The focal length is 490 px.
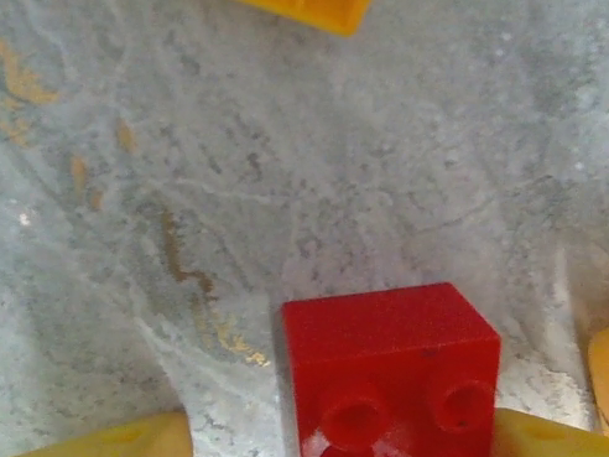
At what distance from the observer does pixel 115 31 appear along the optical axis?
0.224 feet

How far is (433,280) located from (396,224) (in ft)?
0.04

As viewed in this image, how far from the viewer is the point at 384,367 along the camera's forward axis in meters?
0.07

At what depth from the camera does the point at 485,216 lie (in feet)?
0.28

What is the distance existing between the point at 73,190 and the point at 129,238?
0.01 metres

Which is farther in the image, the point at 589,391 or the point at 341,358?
the point at 589,391

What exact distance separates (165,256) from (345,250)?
30mm

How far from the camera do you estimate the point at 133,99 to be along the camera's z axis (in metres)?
0.07

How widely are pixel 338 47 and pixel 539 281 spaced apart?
0.06 m

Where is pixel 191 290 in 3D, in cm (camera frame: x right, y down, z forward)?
(-1.9, 1.0, 8.2)

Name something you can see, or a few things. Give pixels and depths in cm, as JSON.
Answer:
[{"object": "marble table", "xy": [291, 203], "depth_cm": 7.9}, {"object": "red lego", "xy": [391, 414], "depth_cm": 7.5}]

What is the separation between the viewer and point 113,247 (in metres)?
0.08

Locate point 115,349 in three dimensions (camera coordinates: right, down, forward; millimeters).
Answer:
(-32, 21, 84)

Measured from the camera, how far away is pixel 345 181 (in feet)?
0.26

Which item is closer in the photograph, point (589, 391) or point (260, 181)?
point (260, 181)

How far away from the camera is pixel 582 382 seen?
3.92 inches

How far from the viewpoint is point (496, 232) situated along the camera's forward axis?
8.6cm
